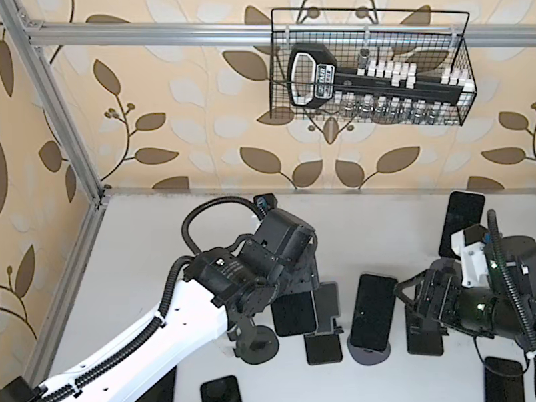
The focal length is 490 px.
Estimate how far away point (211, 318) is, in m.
0.502
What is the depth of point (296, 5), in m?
0.906
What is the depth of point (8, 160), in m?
0.918
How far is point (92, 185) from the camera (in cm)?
122.9
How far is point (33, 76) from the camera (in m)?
0.985
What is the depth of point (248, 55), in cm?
98.2
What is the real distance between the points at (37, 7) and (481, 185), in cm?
105.1
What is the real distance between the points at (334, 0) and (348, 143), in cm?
33.1
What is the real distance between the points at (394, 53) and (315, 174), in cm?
35.9
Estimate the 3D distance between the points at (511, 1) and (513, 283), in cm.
62.7
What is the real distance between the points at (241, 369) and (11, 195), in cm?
54.7
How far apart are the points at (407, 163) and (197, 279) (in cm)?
80.1
